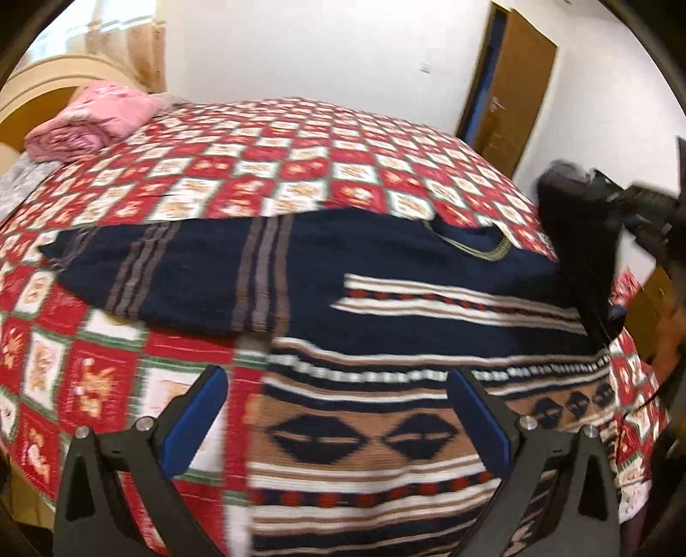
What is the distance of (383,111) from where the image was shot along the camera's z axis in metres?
1.777

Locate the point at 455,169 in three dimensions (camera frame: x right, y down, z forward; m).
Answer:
(0.344, -0.353, 0.636)

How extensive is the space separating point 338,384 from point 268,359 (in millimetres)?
58

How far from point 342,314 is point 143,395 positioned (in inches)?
7.08

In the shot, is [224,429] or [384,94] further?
[384,94]

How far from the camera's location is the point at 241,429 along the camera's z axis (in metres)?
0.158

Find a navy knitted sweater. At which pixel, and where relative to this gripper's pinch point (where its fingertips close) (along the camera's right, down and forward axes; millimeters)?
[386,317], offset (45, -13, 97)

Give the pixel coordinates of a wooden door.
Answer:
[514, 94]

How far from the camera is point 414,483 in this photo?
0.143 meters

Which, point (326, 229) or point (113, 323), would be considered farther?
point (326, 229)

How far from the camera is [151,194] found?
0.340 meters

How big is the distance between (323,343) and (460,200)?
1.478ft

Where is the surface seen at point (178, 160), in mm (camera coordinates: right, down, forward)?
(-334, -281, 434)

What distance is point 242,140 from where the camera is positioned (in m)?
0.547

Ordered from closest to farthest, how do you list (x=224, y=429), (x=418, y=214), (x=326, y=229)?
(x=224, y=429) → (x=326, y=229) → (x=418, y=214)

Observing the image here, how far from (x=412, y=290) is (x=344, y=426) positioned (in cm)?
15.0

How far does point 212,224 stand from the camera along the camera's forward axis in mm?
298

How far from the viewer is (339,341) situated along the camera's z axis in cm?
20.1

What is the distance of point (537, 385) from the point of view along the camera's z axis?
7.85 inches

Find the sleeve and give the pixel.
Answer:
[617, 323]
